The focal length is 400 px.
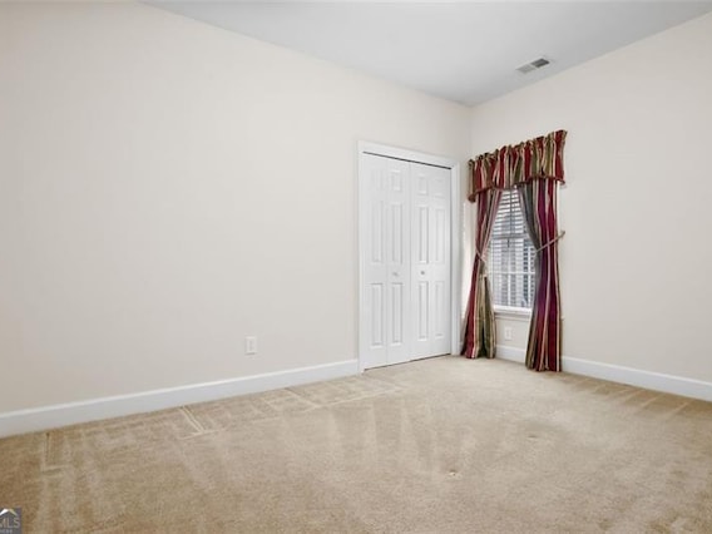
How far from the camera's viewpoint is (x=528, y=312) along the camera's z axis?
4.21 meters

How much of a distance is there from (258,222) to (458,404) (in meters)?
2.07

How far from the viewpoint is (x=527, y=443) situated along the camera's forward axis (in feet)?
7.44

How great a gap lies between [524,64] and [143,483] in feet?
14.0

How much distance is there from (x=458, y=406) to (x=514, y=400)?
18.7 inches

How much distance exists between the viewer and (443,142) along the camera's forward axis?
4.51 m

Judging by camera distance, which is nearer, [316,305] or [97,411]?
[97,411]

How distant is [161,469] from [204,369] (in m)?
1.10

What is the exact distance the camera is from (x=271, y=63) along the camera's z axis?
3.31 m

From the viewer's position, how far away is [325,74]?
11.9ft

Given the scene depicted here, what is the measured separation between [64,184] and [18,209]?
29 cm

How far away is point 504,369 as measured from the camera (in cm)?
396

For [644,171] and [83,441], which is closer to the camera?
[83,441]

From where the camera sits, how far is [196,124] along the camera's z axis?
295cm

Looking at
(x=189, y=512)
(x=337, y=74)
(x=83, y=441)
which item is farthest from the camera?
(x=337, y=74)

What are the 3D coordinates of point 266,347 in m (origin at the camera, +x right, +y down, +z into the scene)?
(-0.74, 0.66, 3.26)

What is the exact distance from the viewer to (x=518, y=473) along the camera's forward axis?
6.32 ft

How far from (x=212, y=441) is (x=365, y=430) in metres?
0.89

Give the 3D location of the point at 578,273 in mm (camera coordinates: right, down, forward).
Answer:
(2072, 65, 3791)

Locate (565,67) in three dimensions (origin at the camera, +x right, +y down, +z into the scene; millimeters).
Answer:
(1961, -1871, 3799)

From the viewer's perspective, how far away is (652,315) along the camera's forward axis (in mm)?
3316

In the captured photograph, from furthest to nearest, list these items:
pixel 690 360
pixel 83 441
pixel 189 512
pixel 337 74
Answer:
1. pixel 337 74
2. pixel 690 360
3. pixel 83 441
4. pixel 189 512
